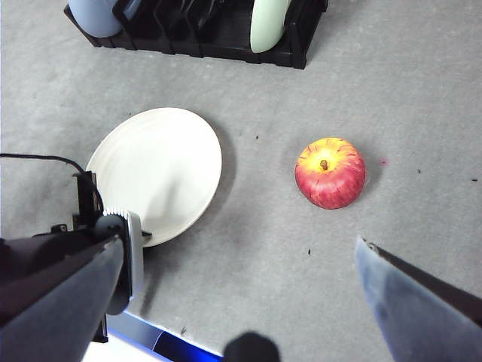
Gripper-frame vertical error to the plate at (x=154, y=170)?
Down by 3.4in
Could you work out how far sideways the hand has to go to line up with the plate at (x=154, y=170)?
Left by 5.0in
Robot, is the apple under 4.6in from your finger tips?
Nope
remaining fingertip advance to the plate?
13.1in
